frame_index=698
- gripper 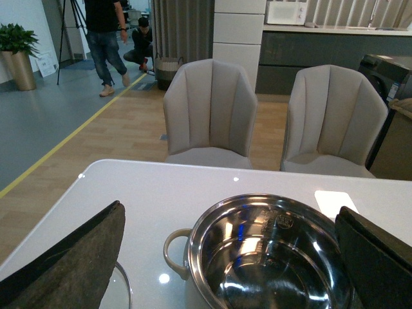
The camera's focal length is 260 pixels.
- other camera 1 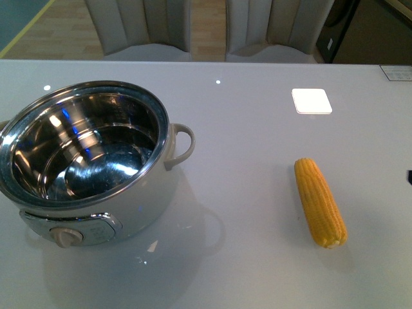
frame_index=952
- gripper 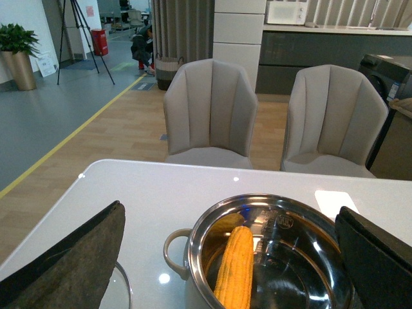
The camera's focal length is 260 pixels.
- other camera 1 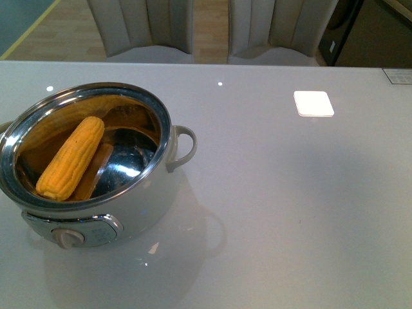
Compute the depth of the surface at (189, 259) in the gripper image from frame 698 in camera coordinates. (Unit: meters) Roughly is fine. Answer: 0.35
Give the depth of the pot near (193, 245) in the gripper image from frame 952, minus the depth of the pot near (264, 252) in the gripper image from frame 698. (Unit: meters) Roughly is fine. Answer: -0.09
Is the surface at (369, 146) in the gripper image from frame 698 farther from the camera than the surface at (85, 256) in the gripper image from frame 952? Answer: Yes.
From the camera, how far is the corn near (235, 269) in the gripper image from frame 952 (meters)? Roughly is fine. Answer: 0.35
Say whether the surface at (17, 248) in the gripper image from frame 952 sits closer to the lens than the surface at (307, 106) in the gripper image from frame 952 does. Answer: Yes.
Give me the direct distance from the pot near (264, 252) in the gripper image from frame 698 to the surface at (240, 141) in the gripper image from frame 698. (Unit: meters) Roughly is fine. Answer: 0.98
